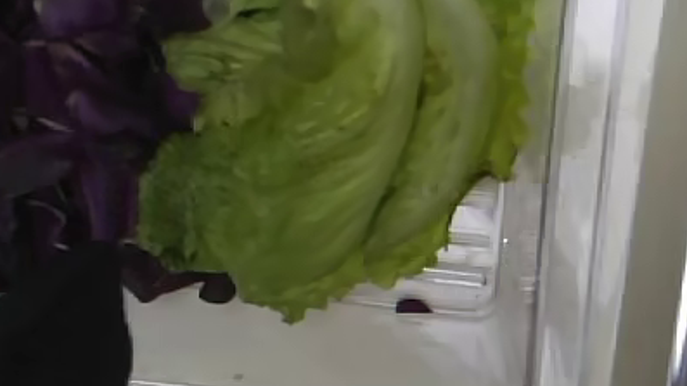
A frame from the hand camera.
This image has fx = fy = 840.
* **the lettuce seen at (315, 118) from gripper fingertips:** 8.1 cm
